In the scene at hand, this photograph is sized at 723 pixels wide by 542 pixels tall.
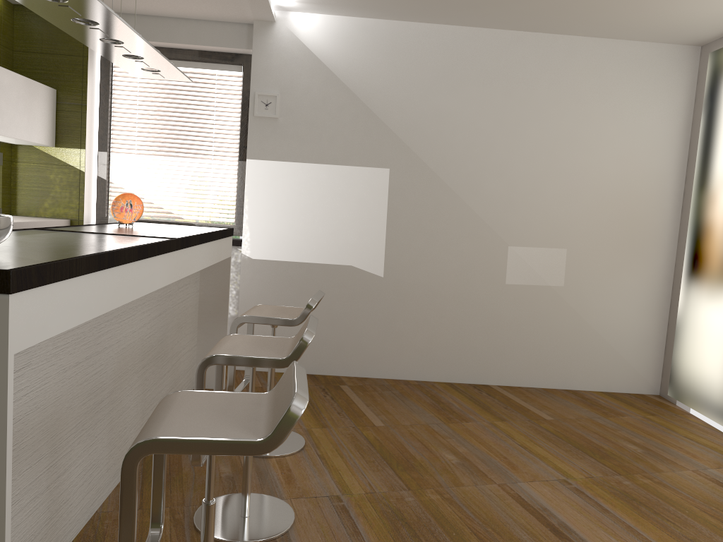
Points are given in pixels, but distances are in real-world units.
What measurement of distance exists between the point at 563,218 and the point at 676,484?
2.22m

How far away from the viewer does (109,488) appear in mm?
2741

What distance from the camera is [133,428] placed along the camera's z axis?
120 inches

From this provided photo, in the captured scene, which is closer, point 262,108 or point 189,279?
point 189,279

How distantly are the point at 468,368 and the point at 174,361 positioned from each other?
234cm

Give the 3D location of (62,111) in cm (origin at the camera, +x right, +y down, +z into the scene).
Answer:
(-229, -122, 479)

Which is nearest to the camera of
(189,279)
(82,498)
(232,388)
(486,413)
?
(82,498)

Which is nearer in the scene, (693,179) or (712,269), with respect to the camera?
(712,269)

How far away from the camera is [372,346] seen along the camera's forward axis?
495 centimetres

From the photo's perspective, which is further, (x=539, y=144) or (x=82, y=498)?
(x=539, y=144)

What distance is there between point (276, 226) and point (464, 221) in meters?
1.46

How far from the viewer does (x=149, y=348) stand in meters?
3.21

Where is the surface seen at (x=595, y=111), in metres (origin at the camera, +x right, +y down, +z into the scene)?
(1.81, -1.23, 4.83)

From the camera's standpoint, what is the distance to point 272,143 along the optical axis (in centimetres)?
476

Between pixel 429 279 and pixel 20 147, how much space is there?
130 inches

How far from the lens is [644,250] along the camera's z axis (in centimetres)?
495

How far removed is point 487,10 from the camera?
4341 millimetres

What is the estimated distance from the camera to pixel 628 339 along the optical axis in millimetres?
5017

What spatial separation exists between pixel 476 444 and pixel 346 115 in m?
2.58

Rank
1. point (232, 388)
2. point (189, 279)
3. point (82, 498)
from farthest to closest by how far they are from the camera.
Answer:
point (189, 279) > point (232, 388) > point (82, 498)

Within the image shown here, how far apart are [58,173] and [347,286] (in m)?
2.40

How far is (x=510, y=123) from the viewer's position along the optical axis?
4.81 meters

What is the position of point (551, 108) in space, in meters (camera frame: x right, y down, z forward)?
(1.46, -1.25, 4.81)
